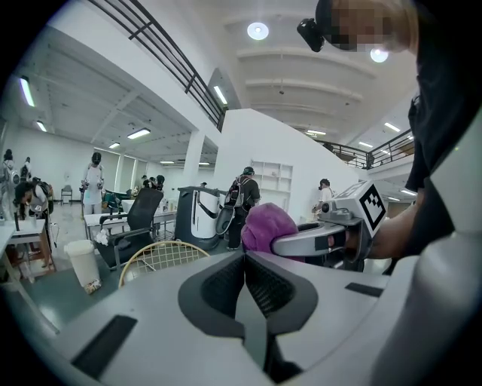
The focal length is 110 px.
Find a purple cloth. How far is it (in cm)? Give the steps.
Location: (267, 225)
Opposite edges: (244, 244), (285, 211)
Size in the image = √((285 − 244)² + (244 − 211)²) = 53 px
Real size ≈ 7.9 cm
Depth = focal length × real size ÷ size in the image = 110 × 7.9 ÷ 53 = 16.4 cm
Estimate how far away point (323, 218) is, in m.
0.189
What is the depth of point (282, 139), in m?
2.703
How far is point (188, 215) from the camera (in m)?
1.765
